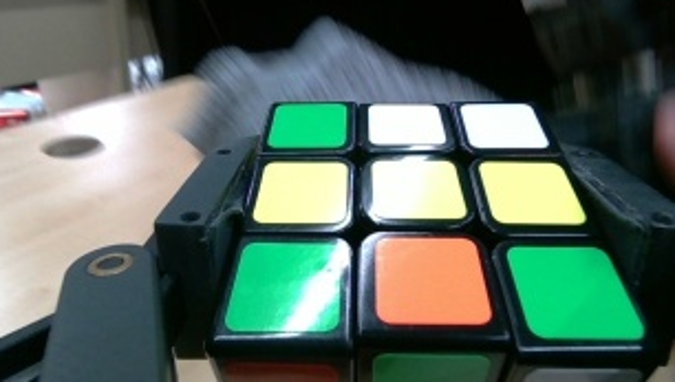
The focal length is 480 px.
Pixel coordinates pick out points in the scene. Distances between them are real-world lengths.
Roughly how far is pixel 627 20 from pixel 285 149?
0.481ft

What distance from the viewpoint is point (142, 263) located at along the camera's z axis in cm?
7.3

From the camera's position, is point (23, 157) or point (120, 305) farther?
point (23, 157)

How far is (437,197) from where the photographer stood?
0.086m

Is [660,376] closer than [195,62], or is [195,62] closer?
[660,376]

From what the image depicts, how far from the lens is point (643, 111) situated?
13.6 cm

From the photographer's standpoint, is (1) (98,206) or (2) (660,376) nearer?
(2) (660,376)

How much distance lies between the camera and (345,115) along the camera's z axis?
0.106 metres

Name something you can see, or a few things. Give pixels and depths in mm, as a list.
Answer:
- cube (404,239): 80 mm

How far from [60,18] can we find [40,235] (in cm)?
154.4

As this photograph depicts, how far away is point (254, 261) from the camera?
7.9 cm

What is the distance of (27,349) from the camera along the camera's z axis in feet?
0.228

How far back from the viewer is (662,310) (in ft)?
0.243

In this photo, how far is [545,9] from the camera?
194mm

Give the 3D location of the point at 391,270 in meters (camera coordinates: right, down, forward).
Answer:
(0.009, 0.012, 0.075)

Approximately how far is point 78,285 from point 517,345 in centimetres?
6.1

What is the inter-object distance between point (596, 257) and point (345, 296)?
4.1 centimetres

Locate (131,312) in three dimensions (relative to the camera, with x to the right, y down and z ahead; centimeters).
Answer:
(-2.6, 1.6, 6.3)
